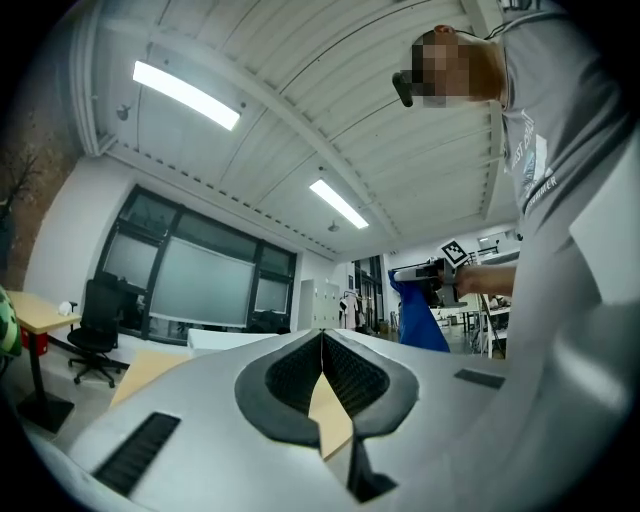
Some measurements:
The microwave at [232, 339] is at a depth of 0.5 metres.
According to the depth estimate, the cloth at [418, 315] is 0.3 metres from the camera.
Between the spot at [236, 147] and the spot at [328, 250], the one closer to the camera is the spot at [236, 147].
